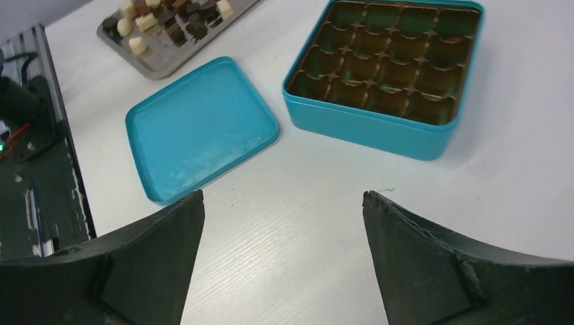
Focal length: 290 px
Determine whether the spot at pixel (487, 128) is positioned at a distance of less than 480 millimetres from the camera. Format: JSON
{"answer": true}

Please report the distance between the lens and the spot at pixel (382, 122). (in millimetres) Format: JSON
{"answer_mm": 286}

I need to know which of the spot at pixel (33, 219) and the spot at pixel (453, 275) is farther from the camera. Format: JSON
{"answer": "spot at pixel (33, 219)"}

